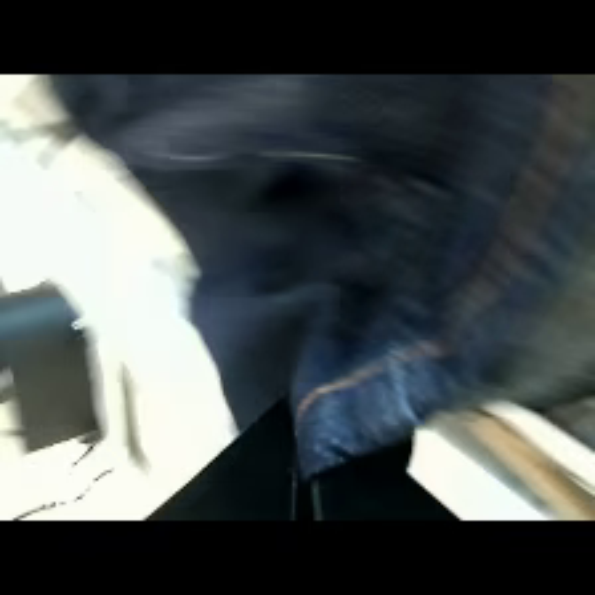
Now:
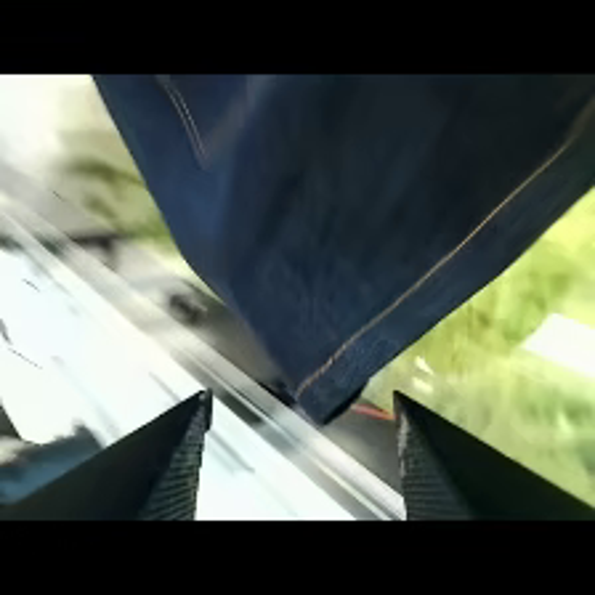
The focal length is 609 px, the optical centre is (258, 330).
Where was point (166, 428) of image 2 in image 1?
on the gripper
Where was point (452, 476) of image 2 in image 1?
on the gripper
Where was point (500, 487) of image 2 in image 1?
on the gripper
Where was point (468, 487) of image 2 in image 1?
on the gripper
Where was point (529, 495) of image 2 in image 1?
on the gripper
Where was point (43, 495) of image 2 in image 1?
on the gripper
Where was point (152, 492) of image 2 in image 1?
on the gripper
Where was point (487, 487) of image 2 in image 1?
on the gripper
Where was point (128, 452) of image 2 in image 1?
on the gripper
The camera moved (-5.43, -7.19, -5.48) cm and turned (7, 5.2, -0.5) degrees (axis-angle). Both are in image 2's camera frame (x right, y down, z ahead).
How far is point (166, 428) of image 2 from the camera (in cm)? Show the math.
Match in image 1: it moves with the camera, so can't triangulate
Depth by eye ~ 14.3 cm
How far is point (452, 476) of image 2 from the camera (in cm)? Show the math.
Match in image 1: it moves with the camera, so can't triangulate
Depth by eye ~ 12.8 cm
